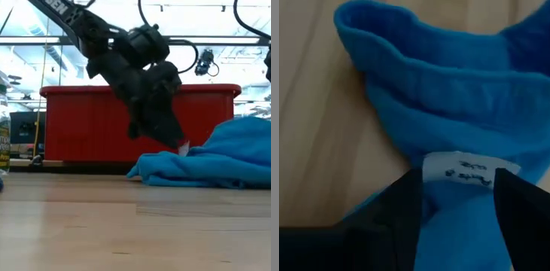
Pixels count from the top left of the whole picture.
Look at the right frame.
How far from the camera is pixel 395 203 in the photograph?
0.072 m

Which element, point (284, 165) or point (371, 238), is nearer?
point (371, 238)

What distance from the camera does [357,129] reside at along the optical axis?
0.175 metres

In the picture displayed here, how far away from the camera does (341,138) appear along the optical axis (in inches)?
6.72

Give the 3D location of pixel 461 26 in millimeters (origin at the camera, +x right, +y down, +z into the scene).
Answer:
(44, -102, 223)

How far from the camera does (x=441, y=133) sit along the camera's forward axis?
0.152 m

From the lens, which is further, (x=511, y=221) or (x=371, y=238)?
(x=511, y=221)

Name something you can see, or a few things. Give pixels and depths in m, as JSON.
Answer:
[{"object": "white label", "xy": [469, 169], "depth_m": 0.144}]

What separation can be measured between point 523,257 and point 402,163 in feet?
0.367

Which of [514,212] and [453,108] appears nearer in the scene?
[514,212]

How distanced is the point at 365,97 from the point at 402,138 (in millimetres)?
44

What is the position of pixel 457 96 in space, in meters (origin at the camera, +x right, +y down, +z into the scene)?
(0.026, -0.023, 0.142)

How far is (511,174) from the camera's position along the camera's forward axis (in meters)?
0.094

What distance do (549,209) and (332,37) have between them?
0.607 feet

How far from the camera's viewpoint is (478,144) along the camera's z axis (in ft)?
0.505

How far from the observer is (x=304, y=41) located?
0.183m

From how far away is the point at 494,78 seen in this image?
0.132 meters
